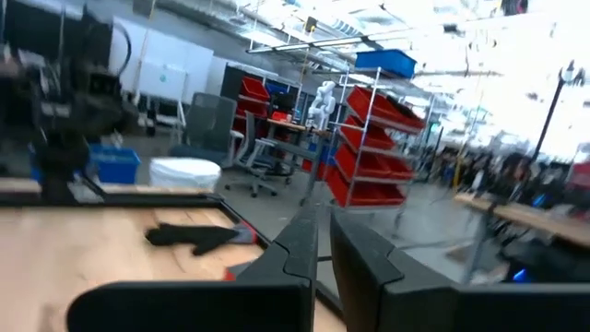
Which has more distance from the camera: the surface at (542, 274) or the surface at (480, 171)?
The surface at (480, 171) sits farther back.
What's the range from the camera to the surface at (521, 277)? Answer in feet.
That's 6.3 feet.
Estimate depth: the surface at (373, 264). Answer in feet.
0.2 feet from the camera.
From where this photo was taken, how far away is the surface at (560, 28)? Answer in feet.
12.0 feet from the camera.
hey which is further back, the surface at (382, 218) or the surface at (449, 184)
The surface at (449, 184) is farther.
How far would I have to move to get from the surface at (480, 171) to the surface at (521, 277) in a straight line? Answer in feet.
My estimate is 12.0 feet.
